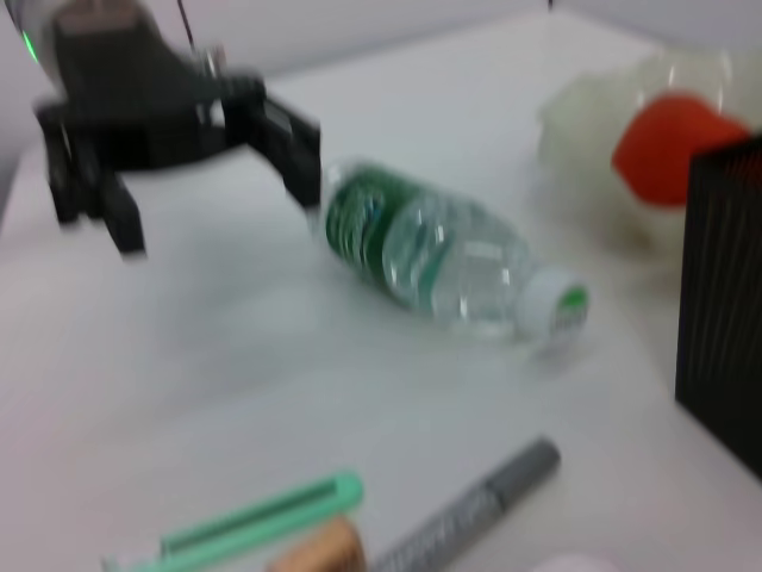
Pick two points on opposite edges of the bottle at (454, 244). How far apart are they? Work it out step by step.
Real size ≈ 6.2 cm
Endpoints: (421, 311), (475, 203)
Size in pixels = √((475 - 421)² + (311 - 203)²) = 121 px
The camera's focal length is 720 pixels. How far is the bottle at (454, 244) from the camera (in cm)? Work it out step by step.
Distance = focal length · real size / size in pixels = 720 · 6.2 / 121 = 36.9 cm
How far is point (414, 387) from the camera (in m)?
0.34
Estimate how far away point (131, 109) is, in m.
0.30
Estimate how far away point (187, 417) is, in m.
0.35
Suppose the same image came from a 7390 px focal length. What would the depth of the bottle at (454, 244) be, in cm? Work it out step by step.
Distance = focal length · real size / size in pixels = 7390 · 6.2 / 121 = 378.7 cm
